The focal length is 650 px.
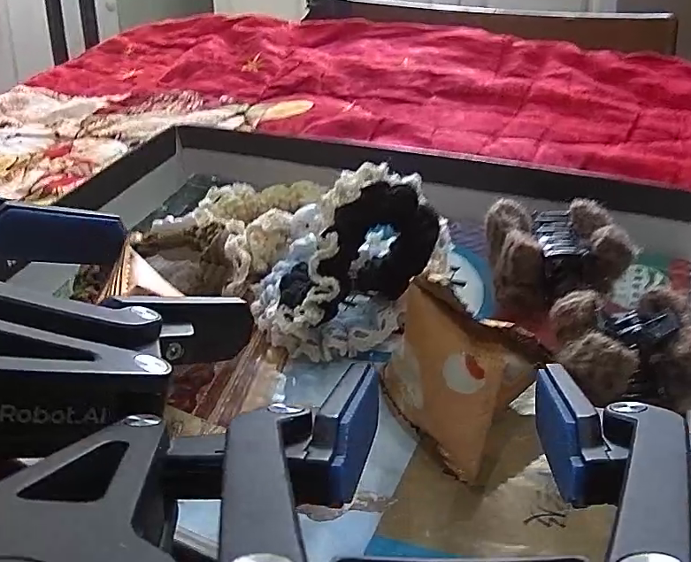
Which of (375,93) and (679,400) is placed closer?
(679,400)

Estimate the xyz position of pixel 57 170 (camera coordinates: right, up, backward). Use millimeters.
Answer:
(-193, 68, -404)

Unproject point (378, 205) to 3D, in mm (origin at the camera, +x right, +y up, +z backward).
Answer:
(10, 24, -209)

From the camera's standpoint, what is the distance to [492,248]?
25.3cm

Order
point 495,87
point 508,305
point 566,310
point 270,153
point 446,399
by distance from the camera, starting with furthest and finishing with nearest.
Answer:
1. point 495,87
2. point 270,153
3. point 508,305
4. point 566,310
5. point 446,399

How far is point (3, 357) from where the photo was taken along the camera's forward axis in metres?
0.11

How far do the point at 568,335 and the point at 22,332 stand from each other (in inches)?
6.16

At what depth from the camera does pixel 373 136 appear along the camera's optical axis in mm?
411

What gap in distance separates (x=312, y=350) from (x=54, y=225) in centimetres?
9.8

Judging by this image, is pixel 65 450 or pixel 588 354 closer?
pixel 65 450

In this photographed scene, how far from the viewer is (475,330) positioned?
0.605ft

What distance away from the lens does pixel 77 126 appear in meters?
0.47

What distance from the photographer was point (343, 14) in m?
0.76

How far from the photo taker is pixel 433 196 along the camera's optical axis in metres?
0.30

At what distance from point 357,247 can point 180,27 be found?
21.89 inches

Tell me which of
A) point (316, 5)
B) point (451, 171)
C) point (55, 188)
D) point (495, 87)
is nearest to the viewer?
point (451, 171)

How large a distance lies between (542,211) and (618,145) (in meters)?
0.13

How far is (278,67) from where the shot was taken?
53.2 cm

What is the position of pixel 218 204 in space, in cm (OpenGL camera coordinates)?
(-5.8, 3.4, -29.5)

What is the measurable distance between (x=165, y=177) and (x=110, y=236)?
0.444ft

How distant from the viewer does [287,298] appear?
0.722 ft

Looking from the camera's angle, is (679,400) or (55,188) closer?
(679,400)

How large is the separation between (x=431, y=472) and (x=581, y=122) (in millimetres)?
299
